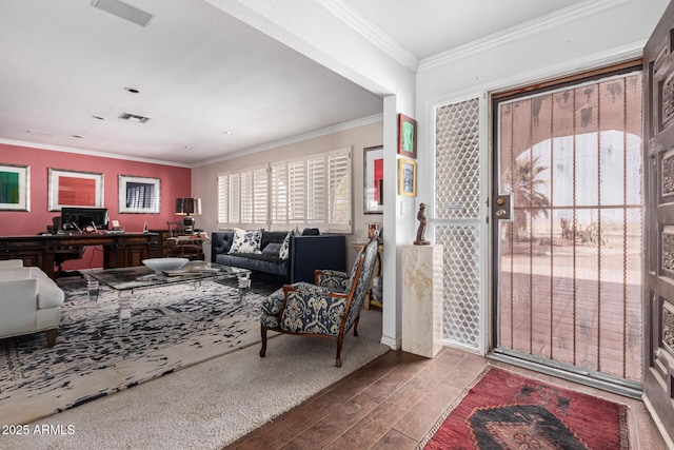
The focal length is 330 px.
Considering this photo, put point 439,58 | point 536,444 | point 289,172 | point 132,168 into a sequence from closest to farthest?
point 536,444 → point 439,58 → point 289,172 → point 132,168

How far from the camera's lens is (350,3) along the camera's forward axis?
2225 mm

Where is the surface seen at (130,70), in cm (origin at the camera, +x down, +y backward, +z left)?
(-151, -319, 201)

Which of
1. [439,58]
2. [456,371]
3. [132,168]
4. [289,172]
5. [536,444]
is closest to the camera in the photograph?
[536,444]

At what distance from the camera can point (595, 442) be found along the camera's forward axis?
1632mm

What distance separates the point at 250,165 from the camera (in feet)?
22.3

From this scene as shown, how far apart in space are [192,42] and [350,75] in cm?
137

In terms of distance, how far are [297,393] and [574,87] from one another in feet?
9.44

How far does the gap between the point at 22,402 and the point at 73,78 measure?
3071mm

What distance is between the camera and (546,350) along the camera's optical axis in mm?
2588

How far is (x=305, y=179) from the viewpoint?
18.5ft

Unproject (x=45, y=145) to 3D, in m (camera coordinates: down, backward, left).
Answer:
(-1.51, -6.28, 5.58)

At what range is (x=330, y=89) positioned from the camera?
365cm

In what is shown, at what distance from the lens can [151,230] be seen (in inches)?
295

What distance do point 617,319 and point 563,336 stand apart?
1.21 feet

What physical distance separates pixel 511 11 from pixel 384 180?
1482mm

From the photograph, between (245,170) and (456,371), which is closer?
(456,371)

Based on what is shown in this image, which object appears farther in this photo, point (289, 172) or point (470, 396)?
point (289, 172)

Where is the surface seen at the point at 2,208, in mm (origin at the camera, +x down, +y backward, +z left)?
(-303, -5891, 6011)

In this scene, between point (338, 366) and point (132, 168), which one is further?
point (132, 168)

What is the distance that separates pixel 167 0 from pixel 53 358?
2.74 meters

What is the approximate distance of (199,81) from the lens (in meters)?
3.46

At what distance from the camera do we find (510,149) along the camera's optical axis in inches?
108
